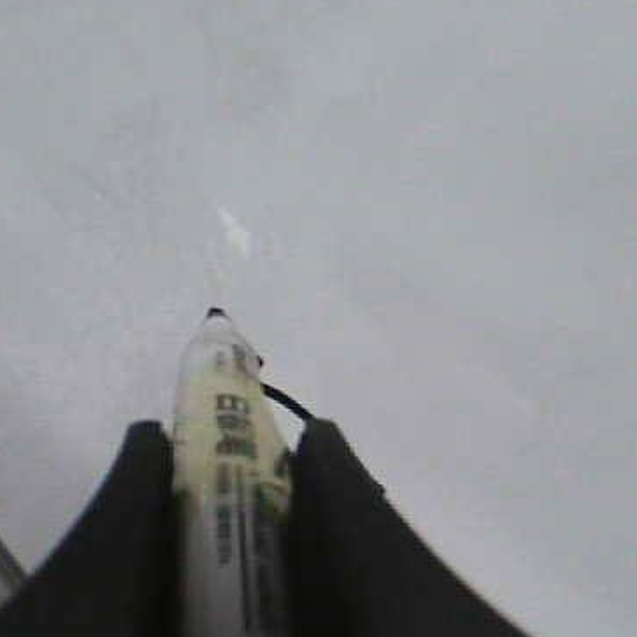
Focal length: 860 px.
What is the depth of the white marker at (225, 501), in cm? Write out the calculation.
Actual span ≈ 1.2 cm
Edge pixels: (178, 501), (288, 501)
Apparent span = 288 - 178 = 110 px
Depth = focal length · actual span / apparent span = 860 · 1.2 / 110 = 9.4 cm
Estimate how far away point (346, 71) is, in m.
0.28
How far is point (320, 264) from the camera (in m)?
0.28
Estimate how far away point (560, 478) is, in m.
0.23
